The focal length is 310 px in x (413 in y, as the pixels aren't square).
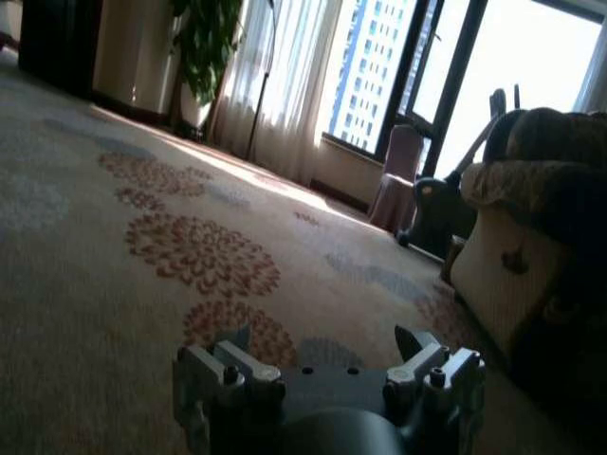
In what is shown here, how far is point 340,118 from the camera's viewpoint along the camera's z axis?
379.2cm

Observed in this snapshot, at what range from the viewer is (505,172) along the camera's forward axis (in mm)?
1400

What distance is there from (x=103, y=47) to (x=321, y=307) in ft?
10.406

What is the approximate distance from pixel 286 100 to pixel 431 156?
5.861ft

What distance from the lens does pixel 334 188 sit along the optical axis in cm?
375.7

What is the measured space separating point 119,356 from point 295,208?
6.128ft

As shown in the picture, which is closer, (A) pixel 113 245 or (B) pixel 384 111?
(A) pixel 113 245

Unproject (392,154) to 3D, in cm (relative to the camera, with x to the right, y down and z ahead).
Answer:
(98.8, -65.3, 351.8)

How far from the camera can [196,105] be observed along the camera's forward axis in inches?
123.03

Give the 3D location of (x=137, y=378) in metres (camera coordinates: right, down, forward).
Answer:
(-0.318, 0.210, 0.578)

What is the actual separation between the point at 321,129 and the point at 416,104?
1101 millimetres

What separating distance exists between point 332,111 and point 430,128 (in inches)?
45.95

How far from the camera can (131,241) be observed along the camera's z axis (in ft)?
3.309

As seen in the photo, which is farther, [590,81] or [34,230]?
[590,81]

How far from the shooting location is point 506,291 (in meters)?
1.330

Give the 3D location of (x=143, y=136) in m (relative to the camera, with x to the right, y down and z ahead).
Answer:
(-1.343, -0.584, 2.547)

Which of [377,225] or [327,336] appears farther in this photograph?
[377,225]

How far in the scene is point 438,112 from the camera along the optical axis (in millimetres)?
3573

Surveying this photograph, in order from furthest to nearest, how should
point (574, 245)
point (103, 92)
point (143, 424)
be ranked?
point (103, 92), point (574, 245), point (143, 424)

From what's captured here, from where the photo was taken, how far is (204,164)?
248.9 cm

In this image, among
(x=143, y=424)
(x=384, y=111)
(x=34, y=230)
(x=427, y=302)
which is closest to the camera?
(x=143, y=424)

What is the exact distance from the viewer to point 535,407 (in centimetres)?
109.9

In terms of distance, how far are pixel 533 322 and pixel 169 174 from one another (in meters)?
1.884
